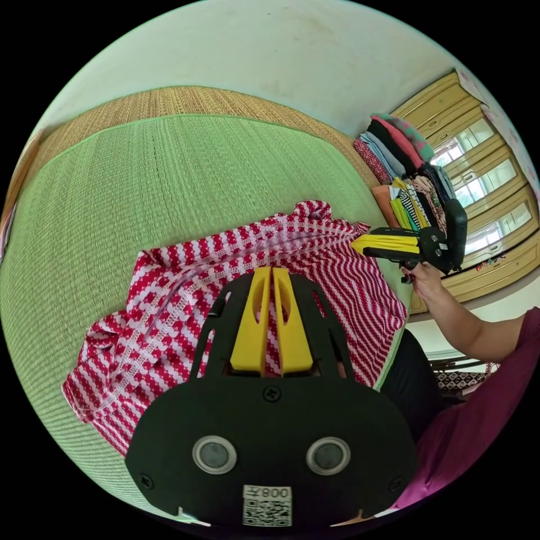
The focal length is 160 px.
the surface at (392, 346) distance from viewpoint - 15 inches.
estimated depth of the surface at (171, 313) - 6 inches.
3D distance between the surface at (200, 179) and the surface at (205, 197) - 2 inches.
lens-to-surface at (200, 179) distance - 10 inches.
